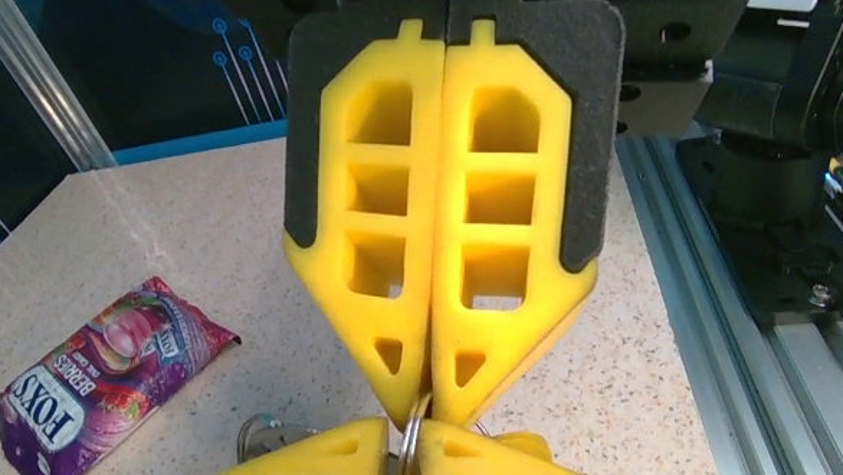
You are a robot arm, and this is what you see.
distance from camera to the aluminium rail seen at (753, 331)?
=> About 33.0 centimetres.
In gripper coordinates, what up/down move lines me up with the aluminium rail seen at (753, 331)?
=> It's 12.4 centimetres down.
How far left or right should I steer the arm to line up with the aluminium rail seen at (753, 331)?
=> Around 21.0 centimetres to the right.
